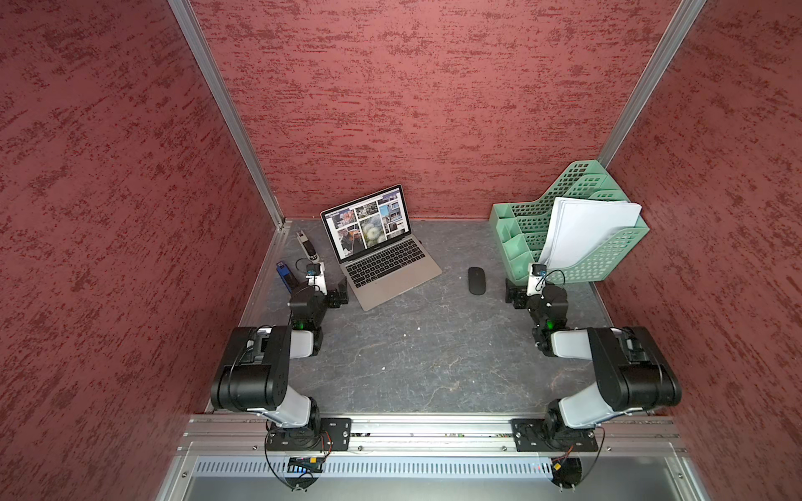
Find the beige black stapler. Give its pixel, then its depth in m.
(309, 252), 1.064 m
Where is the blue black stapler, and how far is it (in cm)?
(286, 275), 101.6 cm
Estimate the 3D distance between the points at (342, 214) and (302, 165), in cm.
24.4
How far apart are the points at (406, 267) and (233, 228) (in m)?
0.575
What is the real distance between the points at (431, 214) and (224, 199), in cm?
73.2
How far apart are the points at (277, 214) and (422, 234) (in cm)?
58.7
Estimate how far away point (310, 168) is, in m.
1.090
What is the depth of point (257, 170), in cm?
105.6
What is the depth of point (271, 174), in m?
1.098
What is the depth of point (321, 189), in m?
1.162
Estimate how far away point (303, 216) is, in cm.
126.7
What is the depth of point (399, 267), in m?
1.079
